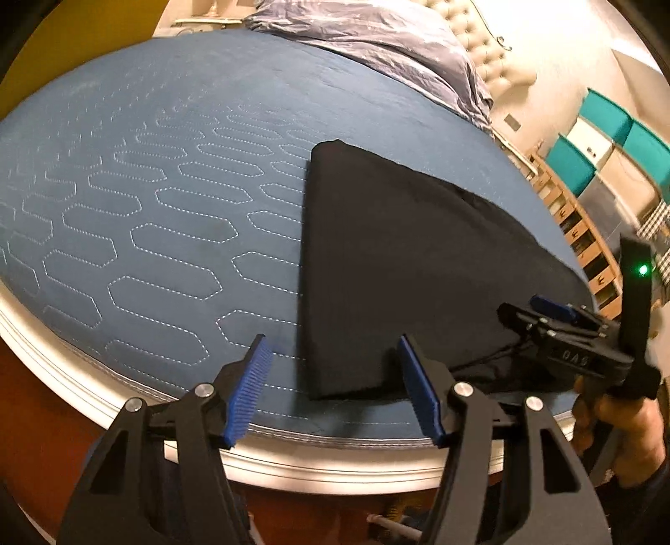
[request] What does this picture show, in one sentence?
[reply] Black grippers with blue pads are at the edge of a bed with a blue quilted cover, where a folded black cloth lies, while a person's hand holds another gripper device on the right.
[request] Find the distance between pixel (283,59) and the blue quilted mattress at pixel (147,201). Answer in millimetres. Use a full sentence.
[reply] Going straight from pixel (283,59) to the blue quilted mattress at pixel (147,201) covers 591 millimetres.
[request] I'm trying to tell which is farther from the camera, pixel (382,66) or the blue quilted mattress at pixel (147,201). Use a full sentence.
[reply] Of pixel (382,66) and the blue quilted mattress at pixel (147,201), the one with the larger depth is pixel (382,66).
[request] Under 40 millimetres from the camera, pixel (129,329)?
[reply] no
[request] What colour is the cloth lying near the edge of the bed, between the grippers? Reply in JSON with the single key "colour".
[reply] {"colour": "black"}
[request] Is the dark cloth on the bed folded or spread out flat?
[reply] Folded
